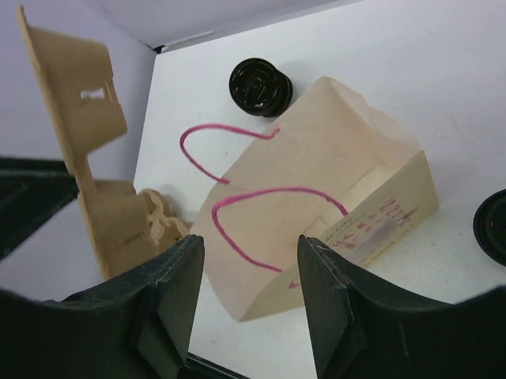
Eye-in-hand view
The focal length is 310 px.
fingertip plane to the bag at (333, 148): 21 centimetres
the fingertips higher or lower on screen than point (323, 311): Higher
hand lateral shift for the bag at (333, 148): Right 11 centimetres
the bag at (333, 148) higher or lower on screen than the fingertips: Higher
